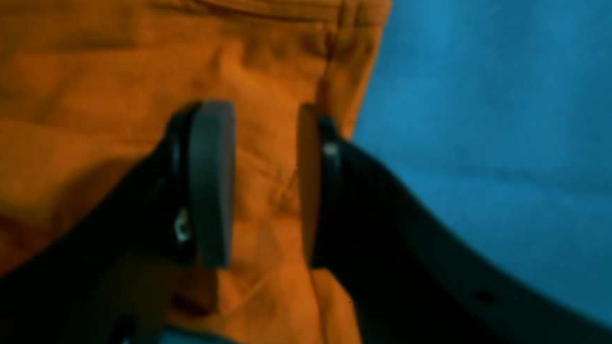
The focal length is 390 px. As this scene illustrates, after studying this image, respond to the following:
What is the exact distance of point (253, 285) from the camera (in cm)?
15.7

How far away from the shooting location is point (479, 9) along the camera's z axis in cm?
19.3

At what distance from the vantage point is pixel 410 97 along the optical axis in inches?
7.48

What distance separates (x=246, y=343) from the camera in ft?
0.535

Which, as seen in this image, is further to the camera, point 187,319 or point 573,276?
point 573,276

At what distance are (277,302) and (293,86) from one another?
0.092 m

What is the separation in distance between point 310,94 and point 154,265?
0.110 meters

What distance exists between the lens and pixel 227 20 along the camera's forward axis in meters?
0.164

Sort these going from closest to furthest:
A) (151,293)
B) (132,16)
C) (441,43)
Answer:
(151,293) → (132,16) → (441,43)

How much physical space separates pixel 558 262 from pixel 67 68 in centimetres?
24.5

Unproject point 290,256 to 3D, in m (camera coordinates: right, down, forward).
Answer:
(-0.007, 0.035, 0.163)

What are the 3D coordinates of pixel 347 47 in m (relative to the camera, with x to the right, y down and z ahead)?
(0.017, -0.052, 0.161)

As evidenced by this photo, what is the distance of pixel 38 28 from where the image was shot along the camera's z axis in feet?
0.511

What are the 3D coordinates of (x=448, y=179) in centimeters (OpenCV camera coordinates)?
(6.7, 0.3, 19.2)

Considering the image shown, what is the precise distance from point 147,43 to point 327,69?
0.264 feet

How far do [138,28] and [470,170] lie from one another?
16.7 centimetres

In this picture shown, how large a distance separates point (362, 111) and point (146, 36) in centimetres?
10.5

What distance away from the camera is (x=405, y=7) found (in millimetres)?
190

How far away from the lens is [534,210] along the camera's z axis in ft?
0.646

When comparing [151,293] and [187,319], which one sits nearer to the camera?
[151,293]

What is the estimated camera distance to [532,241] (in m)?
0.197

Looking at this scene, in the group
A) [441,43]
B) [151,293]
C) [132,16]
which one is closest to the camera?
[151,293]
